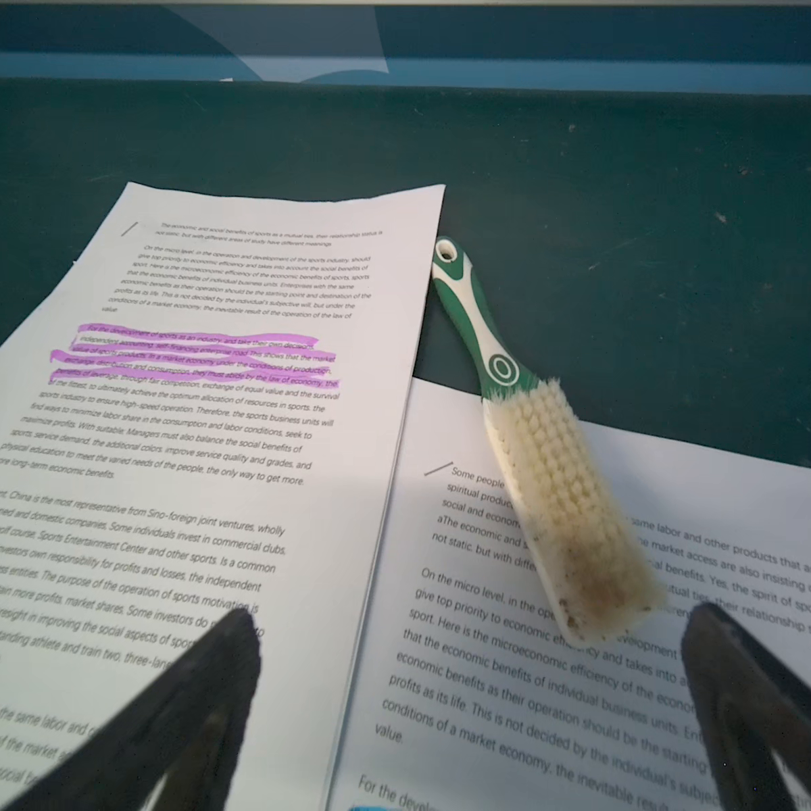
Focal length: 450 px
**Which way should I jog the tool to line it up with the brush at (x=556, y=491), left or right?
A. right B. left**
A

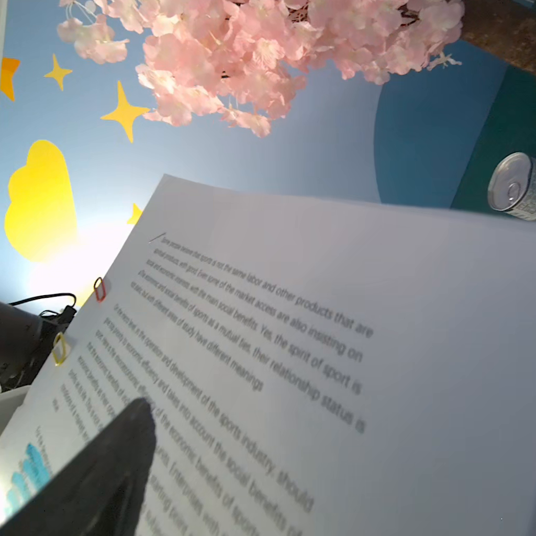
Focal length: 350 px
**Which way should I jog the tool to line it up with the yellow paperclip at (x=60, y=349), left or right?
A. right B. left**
B

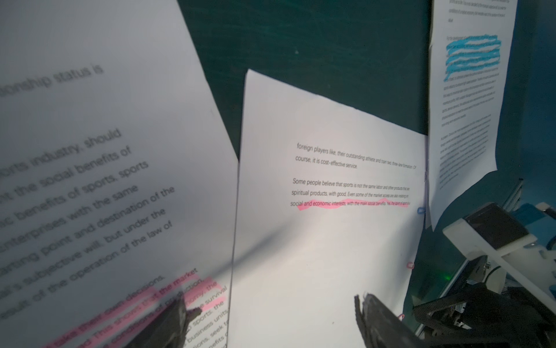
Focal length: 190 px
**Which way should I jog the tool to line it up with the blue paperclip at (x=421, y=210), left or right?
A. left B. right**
B

